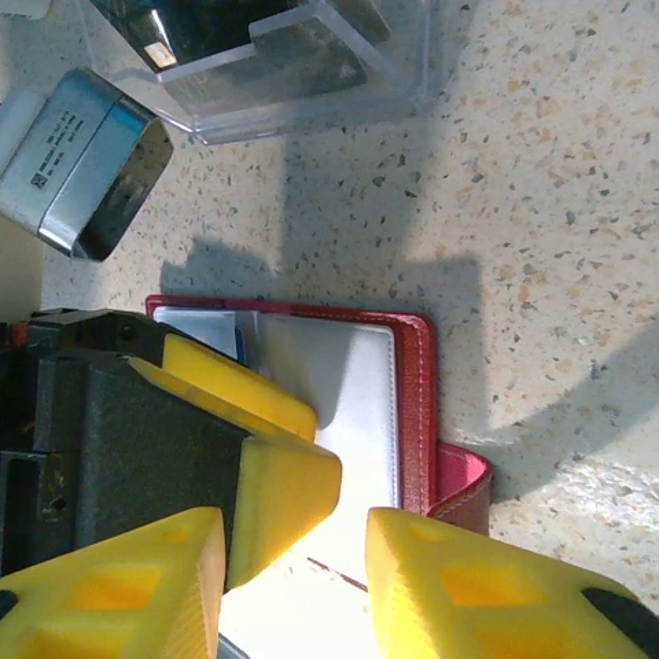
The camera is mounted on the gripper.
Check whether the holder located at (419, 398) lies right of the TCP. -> Yes.
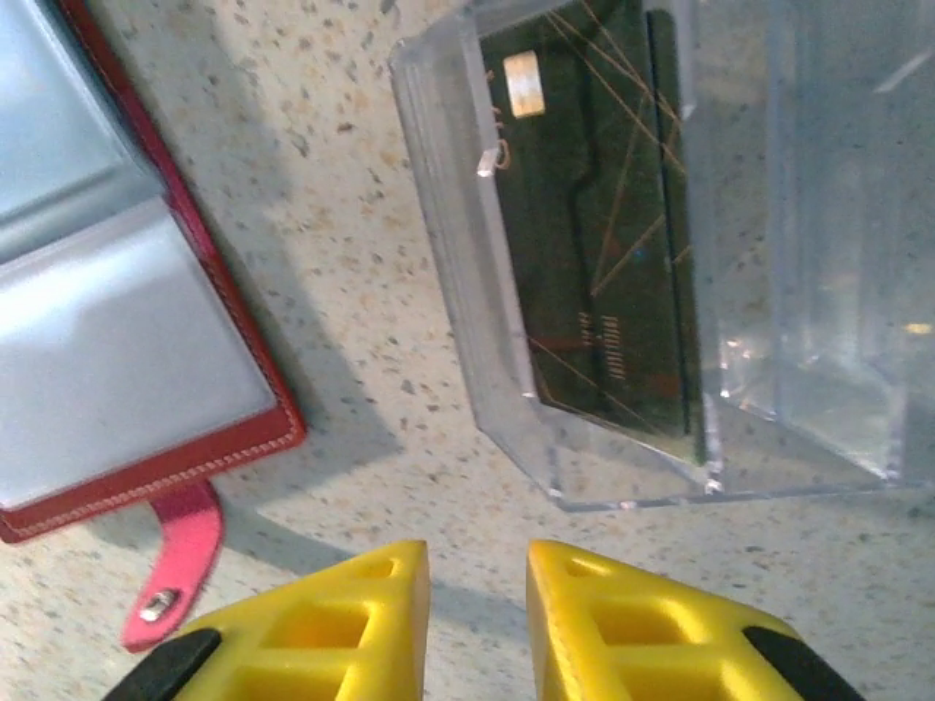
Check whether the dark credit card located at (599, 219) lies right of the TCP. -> Yes.
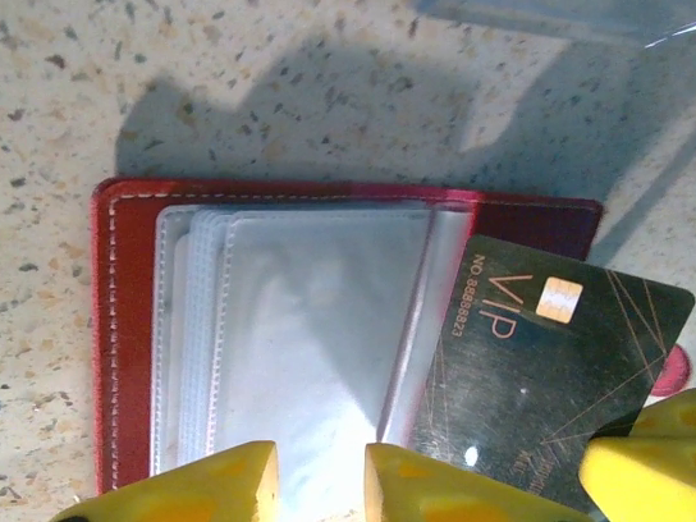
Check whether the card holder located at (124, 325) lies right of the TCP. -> No.
